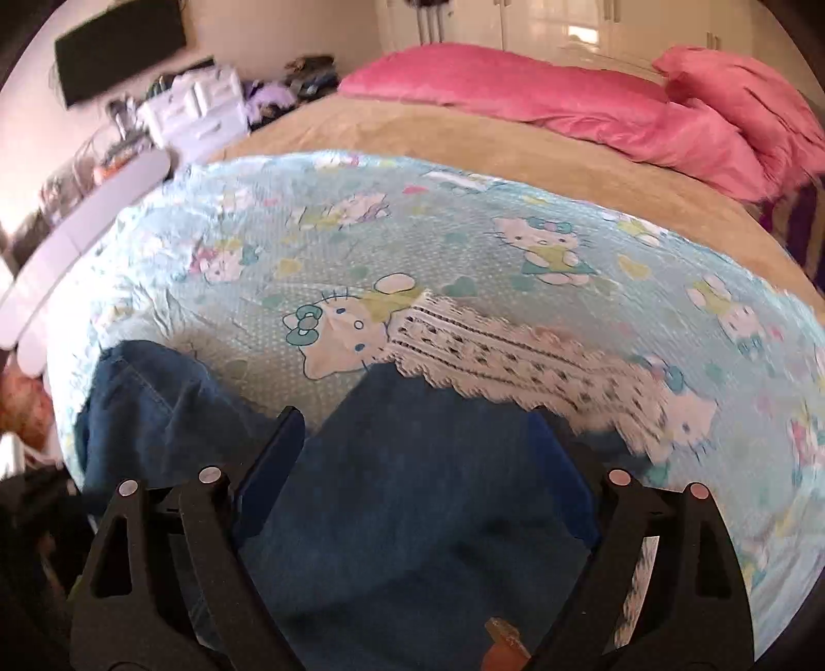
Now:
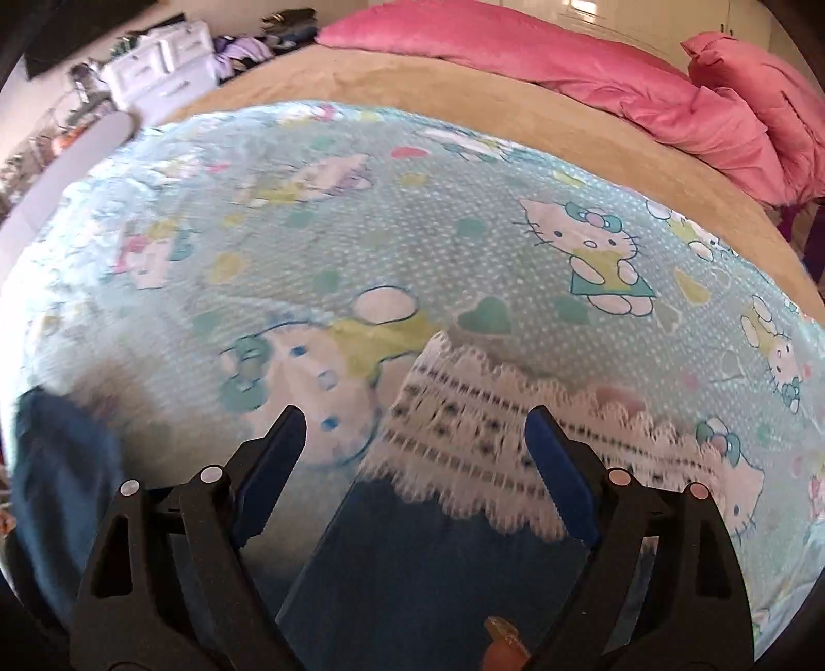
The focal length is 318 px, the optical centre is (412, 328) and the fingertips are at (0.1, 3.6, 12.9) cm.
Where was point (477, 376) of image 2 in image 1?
[448, 312]
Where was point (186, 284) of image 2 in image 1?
[256, 279]
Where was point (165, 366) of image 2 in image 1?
[240, 328]
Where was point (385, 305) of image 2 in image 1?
[396, 283]
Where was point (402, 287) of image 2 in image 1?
[407, 273]
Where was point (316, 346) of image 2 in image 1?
[352, 307]
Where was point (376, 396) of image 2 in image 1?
[388, 330]
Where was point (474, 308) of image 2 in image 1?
[452, 283]
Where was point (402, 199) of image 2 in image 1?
[409, 222]
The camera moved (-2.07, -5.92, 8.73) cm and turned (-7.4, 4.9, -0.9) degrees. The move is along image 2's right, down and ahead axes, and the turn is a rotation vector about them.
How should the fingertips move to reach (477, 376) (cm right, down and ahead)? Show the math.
In image 1: (448, 312)
Lens distortion: small
With the camera's turn undone = (448, 312) rotated by (7.4, -4.9, 0.9) degrees = (422, 271)
Shift in y = 271 - 376 = -105 px
Pixels from centre = 271 - 328 = -57 px
Depth = (focal length × move down - pixels from centre × move ahead) / shift = (318 × (-5.92) - (-57) × 8.73) / (-105) = (-1882.56 - (-497.61)) / (-105) = -1384.95 / (-105) = 13.2 cm
Right of the camera = (x - centre x) × depth / focal length = (477 - 412) × 13.2 / 318 = 2.7 cm
Down from the camera = (y - centre y) × depth / focal length = (376 - 328) × 13.2 / 318 = 2.0 cm
Offset = (right, down, depth) - fingertips = (2.7, 2.0, 13.2) - (0.1, 3.6, 12.9) = (2.6, -1.6, 0.3) cm
Between the fingers? maybe
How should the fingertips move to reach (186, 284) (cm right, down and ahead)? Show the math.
In image 1: (256, 279)
Lens distortion: noticeable, but triangulation still works here
With the camera's turn undone = (256, 279) rotated by (7.4, -4.9, 0.9) degrees = (216, 229)
Shift in y = 229 - 284 = -55 px
Pixels from centre = 229 - 328 = -99 px
Depth = (focal length × move down - pixels from centre × move ahead) / shift = (318 × (-5.92) - (-99) × 8.73) / (-55) = (-1882.56 - (-864.27)) / (-55) = -1018.29 / (-55) = 18.5 cm
Right of the camera ≈ -16.3 cm
Down from the camera ≈ -3.1 cm
Offset = (right, down, depth) - fingertips = (-16.3, -3.1, 18.5) - (0.1, 3.6, 12.9) = (-16.4, -6.7, 5.6) cm
Between the fingers? no
